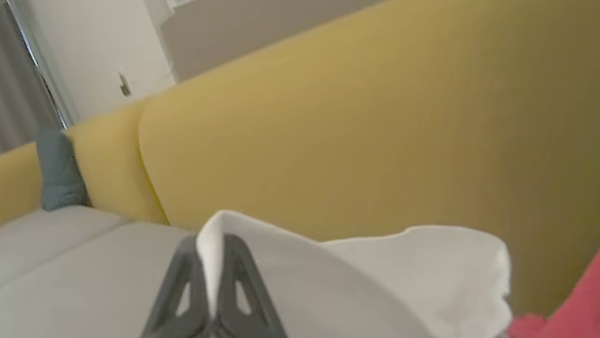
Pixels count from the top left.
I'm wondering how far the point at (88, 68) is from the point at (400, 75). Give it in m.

2.219 meters

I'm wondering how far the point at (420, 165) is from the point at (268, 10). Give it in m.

0.763 meters

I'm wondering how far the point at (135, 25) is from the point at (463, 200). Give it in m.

1.564 meters

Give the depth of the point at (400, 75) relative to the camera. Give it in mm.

643 millimeters

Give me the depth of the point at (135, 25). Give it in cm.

184.3 centimeters

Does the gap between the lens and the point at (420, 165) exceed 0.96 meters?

No

